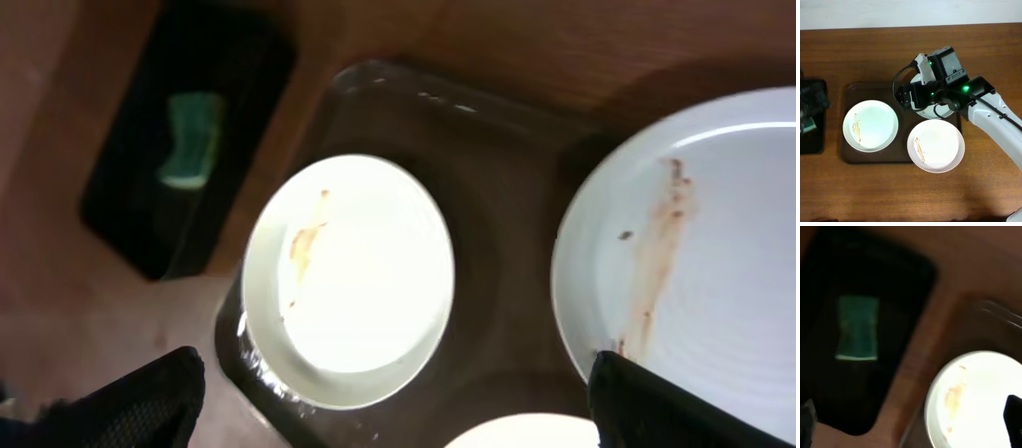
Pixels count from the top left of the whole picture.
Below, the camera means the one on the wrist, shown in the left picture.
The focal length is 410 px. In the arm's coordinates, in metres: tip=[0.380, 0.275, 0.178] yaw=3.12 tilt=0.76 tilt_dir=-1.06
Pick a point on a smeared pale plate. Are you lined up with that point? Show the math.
Smeared pale plate: pixel (720, 249)
Spot straight below the gripper: (519, 331)
Gap right in the picture ≈ 0.107 m
Gap up in the picture ≈ 0.044 m
Picture right, in the arm's axes = (cos(yaw), sin(yaw)) = (cos(3.12), sin(3.12)) = (-1.000, 0.022)
Picture up, in the arm's axes = (-sin(yaw), cos(yaw)) = (-0.022, -1.000)
Move = gap right × picture right + gap up × picture up = 0.107 × (-1.000, 0.022) + 0.044 × (-0.022, -1.000) = (-0.108, -0.042) m
Target = tip + move = (0.380, 0.275) + (-0.108, -0.042) = (0.272, 0.233) m
Length of the move = √((-0.108)² + (-0.042)²) = 0.116 m
Lined up (within 0.02 m)? 0.116 ≥ 0.02, so no
